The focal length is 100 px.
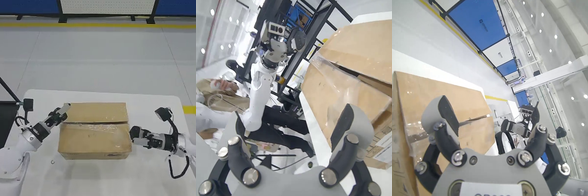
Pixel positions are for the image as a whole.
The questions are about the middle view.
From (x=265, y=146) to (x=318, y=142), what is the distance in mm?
1038

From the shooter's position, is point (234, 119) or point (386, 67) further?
point (386, 67)

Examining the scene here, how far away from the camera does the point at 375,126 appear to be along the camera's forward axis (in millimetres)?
141

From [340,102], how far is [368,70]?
0.237 feet

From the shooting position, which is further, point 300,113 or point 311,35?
point 300,113

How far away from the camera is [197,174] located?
0.981 ft

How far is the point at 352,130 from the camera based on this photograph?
7.4cm

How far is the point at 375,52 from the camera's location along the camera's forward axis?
0.172 metres

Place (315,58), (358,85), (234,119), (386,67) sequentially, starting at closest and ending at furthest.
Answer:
(234,119) < (386,67) < (358,85) < (315,58)

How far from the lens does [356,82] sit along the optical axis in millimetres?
190

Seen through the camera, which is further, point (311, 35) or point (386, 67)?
point (311, 35)

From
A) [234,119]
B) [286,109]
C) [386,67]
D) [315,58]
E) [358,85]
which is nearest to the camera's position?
[234,119]

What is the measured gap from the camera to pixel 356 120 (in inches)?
2.99

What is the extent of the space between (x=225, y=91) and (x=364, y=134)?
1.095 meters

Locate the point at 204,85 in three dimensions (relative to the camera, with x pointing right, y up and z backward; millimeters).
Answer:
(-809, 110, -926)

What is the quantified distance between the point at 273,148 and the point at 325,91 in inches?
50.63

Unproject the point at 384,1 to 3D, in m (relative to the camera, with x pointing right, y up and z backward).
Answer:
(1.222, 1.305, -1.264)

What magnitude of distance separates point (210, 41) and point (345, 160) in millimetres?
5757

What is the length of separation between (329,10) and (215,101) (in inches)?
44.57

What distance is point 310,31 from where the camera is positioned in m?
0.928

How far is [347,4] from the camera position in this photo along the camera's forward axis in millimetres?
2140

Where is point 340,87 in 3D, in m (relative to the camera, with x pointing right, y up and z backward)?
(0.099, 0.019, -0.226)

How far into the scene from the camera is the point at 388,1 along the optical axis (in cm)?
120.4
